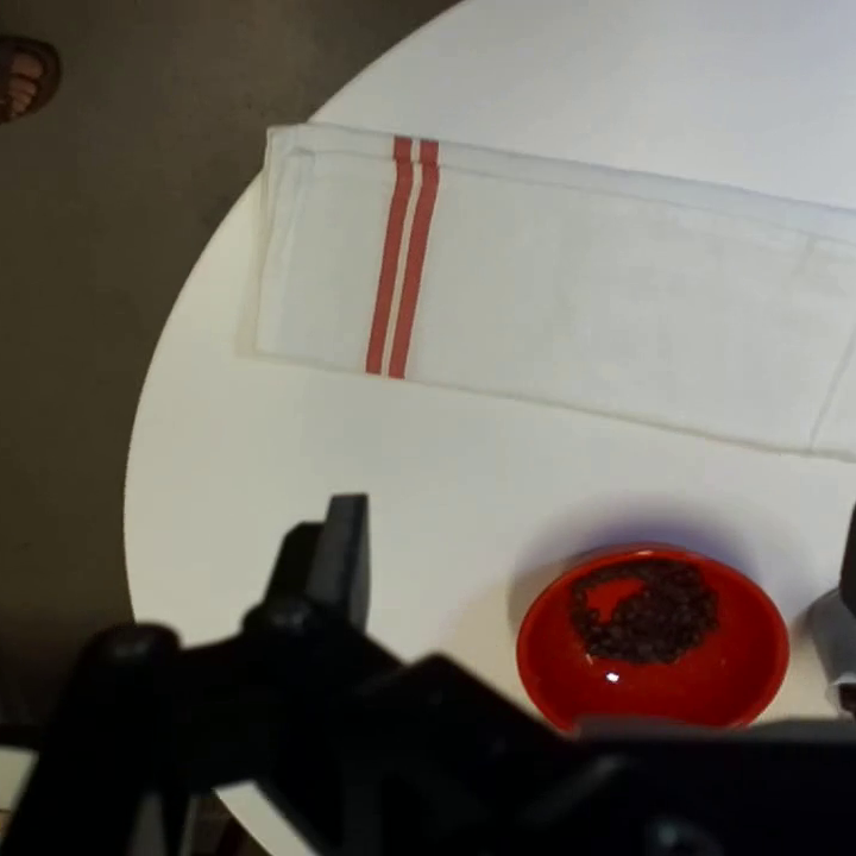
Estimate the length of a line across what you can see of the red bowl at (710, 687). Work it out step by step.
Physical size ≈ 16.2 cm
Edges: (518, 640), (787, 632)
Apparent size = √((787 − 518)² + (640 − 632)²) = 269 px
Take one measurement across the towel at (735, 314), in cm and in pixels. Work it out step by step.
Physical size ≈ 14.4 cm
Edges: (715, 438), (756, 194)
Apparent size = √((756 − 715)² + (438 − 194)²) = 247 px
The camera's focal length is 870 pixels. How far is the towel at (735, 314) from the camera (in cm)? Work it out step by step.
Distance = focal length × physical size ÷ apparent size = 870 × 14.4 ÷ 247 = 50.7 cm
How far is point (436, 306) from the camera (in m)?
0.513
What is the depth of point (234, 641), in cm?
11.9
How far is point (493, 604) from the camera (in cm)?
60.7
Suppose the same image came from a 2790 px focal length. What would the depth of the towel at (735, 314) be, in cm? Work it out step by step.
Distance = focal length × physical size ÷ apparent size = 2790 × 14.4 ÷ 247 = 162.7 cm
